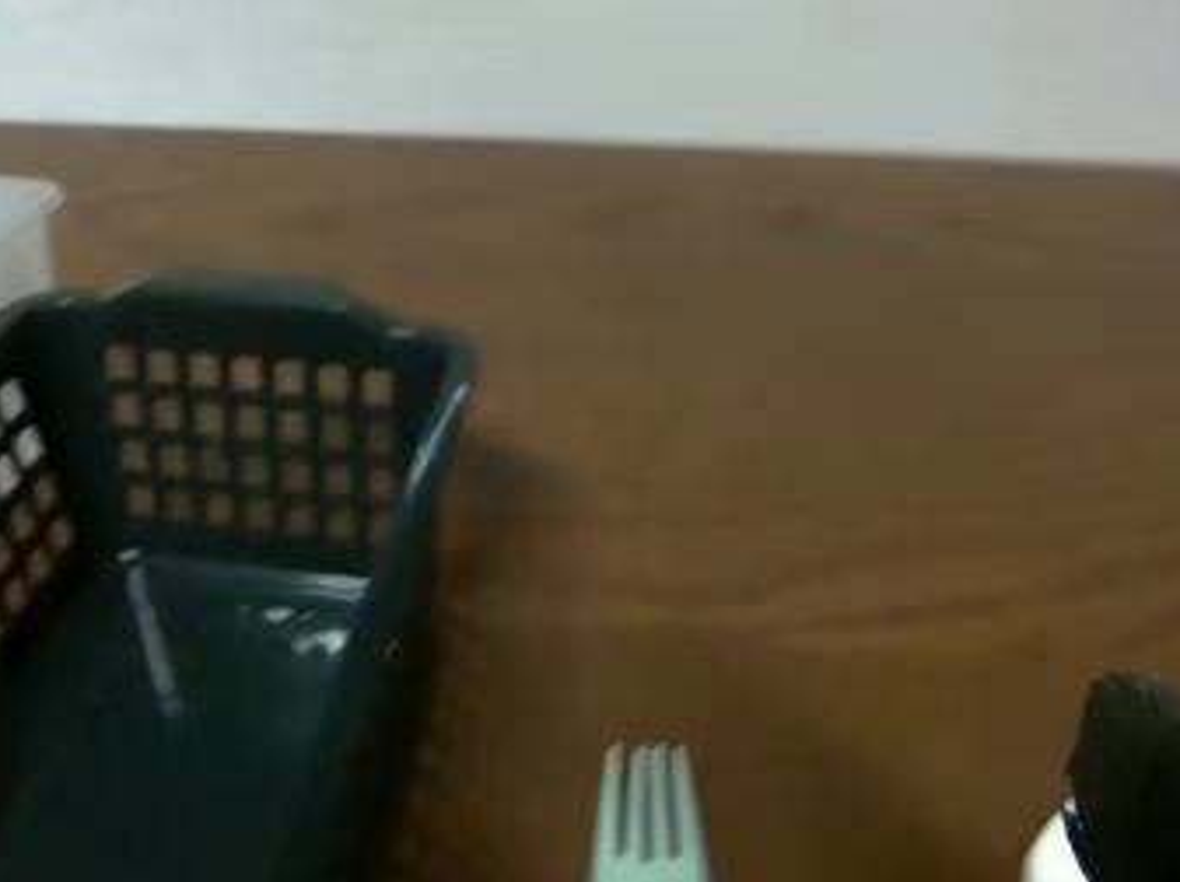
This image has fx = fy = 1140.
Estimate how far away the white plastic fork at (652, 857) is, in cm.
25.6
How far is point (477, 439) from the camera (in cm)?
39.3
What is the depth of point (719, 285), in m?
0.49
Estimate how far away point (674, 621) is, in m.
0.32
